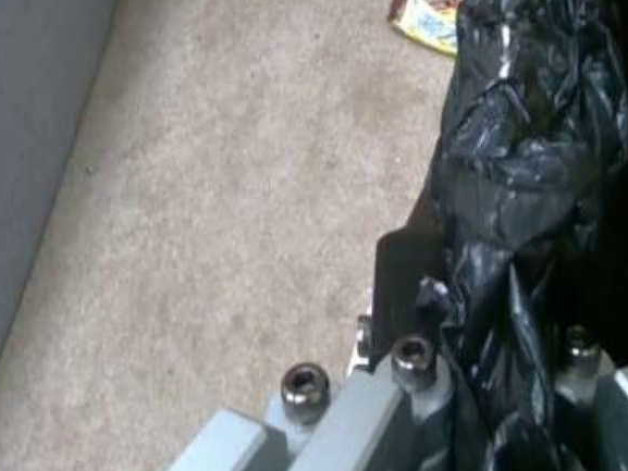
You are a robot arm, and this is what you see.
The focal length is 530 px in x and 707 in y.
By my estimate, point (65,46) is 72 centimeters from the camera.
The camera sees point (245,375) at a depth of 52 centimeters.
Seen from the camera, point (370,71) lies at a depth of 65 centimeters.
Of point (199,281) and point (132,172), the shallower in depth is point (199,281).
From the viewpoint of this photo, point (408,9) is 64 centimeters away.
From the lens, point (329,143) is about 62 centimeters away.
